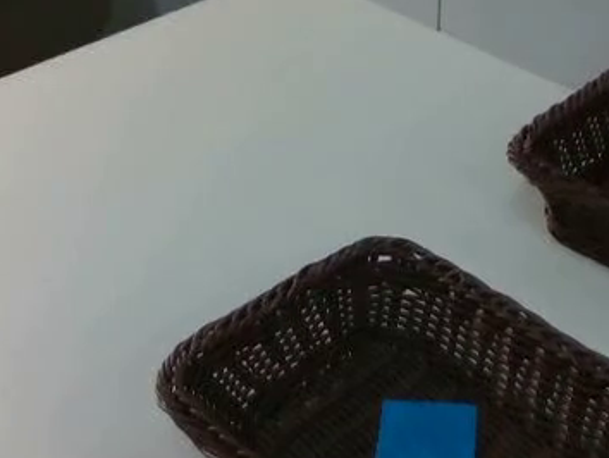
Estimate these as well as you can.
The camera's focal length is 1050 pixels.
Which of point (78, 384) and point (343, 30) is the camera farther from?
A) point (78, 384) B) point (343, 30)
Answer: B
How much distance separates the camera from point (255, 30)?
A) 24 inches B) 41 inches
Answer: B
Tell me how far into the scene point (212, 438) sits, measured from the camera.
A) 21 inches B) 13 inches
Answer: A
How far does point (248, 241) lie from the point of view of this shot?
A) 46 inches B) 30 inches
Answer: B
